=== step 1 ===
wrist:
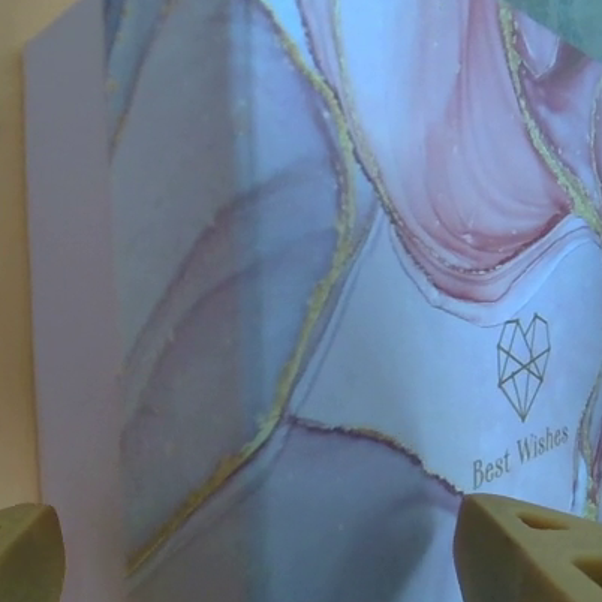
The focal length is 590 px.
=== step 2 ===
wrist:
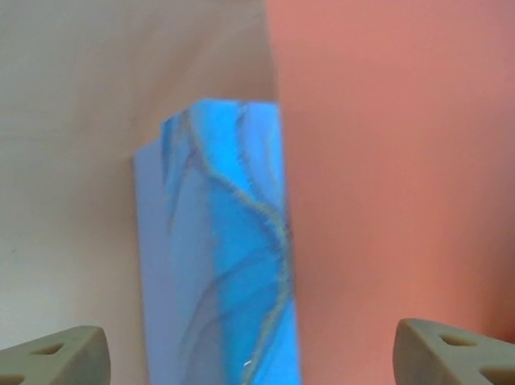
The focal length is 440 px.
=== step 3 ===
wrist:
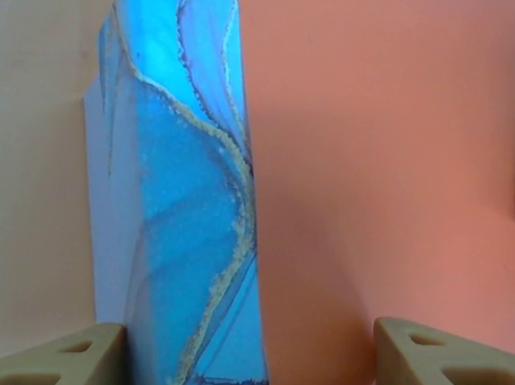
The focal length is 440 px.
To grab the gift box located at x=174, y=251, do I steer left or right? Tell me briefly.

Left, that's it.

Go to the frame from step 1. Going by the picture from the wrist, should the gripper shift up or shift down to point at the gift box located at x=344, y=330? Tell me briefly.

Shift up, then it points at the gift box located at x=344, y=330.

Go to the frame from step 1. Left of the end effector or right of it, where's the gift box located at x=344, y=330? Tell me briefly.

That's right.

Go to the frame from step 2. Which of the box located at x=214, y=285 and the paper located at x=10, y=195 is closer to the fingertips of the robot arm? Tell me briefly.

The box is closer.

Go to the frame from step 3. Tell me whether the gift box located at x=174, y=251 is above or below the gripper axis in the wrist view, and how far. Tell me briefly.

Shift 3.1cm up to line up.

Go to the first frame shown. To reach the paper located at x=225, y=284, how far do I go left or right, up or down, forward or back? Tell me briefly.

0.3cm left, 4.5cm up and 0.8cm back.

